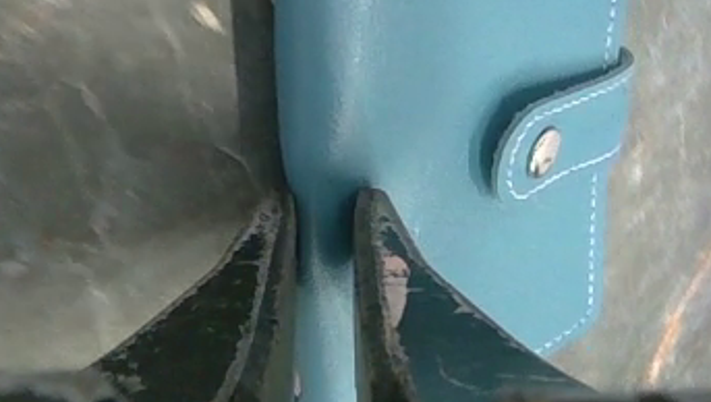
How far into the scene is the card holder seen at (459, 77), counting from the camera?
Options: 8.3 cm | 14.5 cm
14.5 cm

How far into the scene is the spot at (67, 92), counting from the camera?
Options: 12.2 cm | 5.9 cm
12.2 cm

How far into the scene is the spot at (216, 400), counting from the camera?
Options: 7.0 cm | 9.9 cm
7.0 cm

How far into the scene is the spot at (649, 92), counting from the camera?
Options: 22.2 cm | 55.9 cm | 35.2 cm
22.2 cm

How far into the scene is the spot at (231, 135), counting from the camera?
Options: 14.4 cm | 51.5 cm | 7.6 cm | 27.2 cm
14.4 cm

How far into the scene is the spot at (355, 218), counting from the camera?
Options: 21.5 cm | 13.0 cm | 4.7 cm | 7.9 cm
13.0 cm

